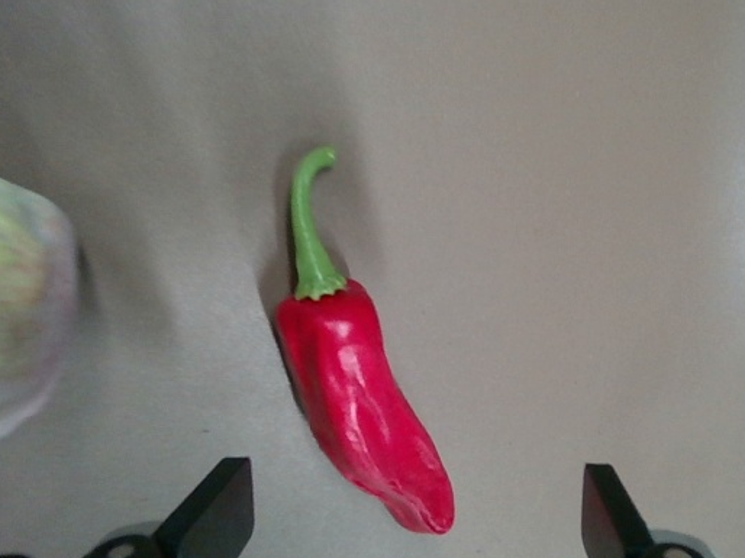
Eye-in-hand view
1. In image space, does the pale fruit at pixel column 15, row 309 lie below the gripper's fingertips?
no
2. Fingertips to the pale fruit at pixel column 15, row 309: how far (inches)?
4.3in
